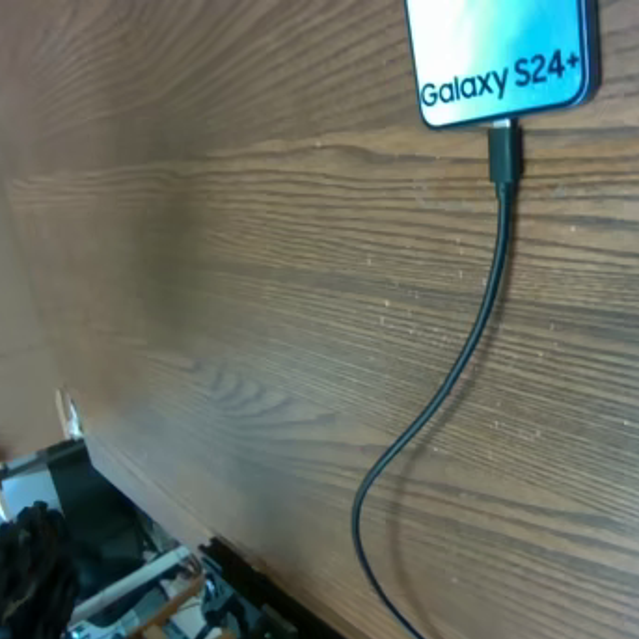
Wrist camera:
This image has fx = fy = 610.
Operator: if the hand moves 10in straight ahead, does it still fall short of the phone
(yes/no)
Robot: no
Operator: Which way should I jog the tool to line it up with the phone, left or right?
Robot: Right for the phone.
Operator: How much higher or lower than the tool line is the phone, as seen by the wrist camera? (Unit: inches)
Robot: Around 2.9in up, I think.
